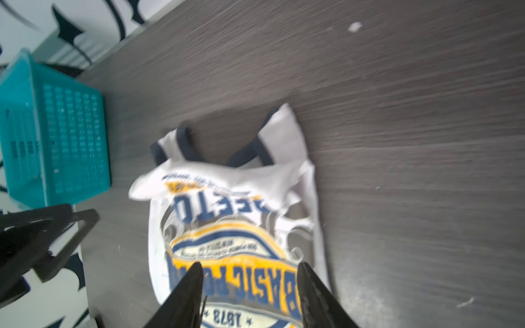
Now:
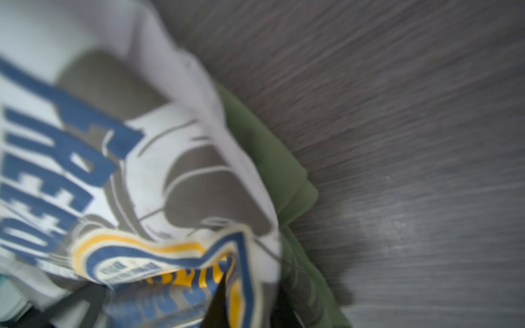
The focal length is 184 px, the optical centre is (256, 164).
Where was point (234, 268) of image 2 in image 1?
moved
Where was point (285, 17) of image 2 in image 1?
out of view
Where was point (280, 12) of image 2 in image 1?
out of view
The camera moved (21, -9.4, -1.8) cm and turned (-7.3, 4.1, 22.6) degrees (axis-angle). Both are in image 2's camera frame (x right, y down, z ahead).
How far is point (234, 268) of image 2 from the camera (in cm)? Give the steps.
Match in image 1: it moved, so can't triangulate
Depth: about 6.5 cm
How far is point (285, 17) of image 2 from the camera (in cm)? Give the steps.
Match in image 1: out of view, so can't triangulate
Depth: about 7.0 cm
